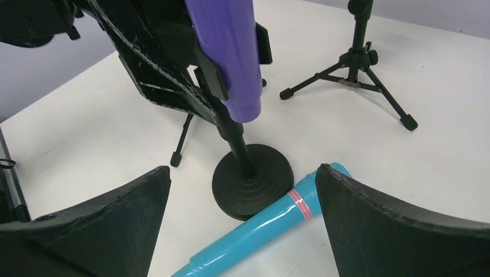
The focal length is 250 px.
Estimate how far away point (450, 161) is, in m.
0.298
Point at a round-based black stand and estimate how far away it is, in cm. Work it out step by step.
Position in the image: (244, 196)
Edges: (216, 201), (284, 155)
Apparent size = √((284 − 216)² + (201 − 155)²) = 82 px
Real size ≈ 10.9 cm
Depth = focal length × real size / apparent size = 250 × 10.9 / 82 = 33.2 cm
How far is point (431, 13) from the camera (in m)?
0.452
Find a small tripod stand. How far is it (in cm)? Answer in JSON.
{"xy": [359, 57], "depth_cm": 34.1}
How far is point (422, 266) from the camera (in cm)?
6.3
